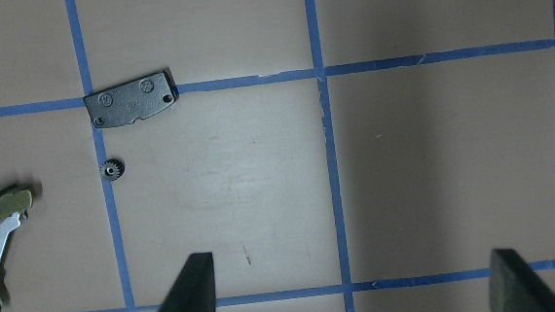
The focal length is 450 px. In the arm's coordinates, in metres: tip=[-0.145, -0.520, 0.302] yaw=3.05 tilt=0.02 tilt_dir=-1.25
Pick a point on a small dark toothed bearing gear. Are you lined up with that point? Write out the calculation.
Small dark toothed bearing gear: pixel (113, 168)
Going straight down, the gripper lands at: (331, 124)
Gap right in the picture ≈ -0.227 m
Gap up in the picture ≈ -0.041 m
Picture right, in the arm's axes = (cos(yaw), sin(yaw)) = (cos(3.05), sin(3.05)) = (-0.996, 0.091)
Picture up, in the arm's axes = (-sin(yaw), cos(yaw)) = (-0.091, -0.996)
Move = gap right · picture right + gap up · picture up = -0.227 · (-0.996, 0.091) + (-0.041) · (-0.091, -0.996) = (0.230, 0.020) m
New position = tip + move = (-0.145, -0.520) + (0.230, 0.020) = (0.085, -0.500) m
Distance to move = √(0.230² + 0.020²) = 0.231 m
Lined up (within 0.02 m)? 0.231 ≥ 0.02, so no
